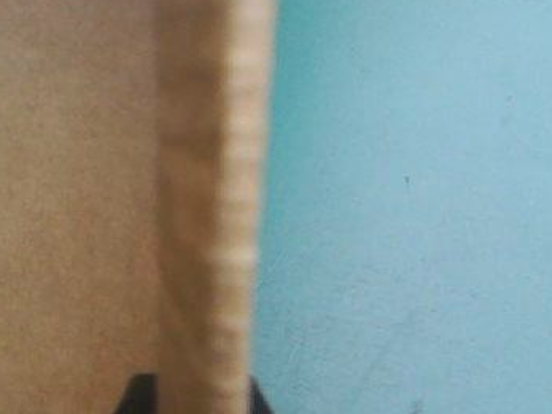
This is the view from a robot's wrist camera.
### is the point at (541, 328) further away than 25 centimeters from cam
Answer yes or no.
yes

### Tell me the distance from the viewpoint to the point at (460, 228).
That's 49.1 centimeters.

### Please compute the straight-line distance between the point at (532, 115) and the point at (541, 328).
About 14.5 centimeters apart.

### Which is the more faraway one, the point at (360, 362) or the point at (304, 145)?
It's the point at (304, 145).

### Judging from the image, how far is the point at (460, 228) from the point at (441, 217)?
~1.3 centimeters

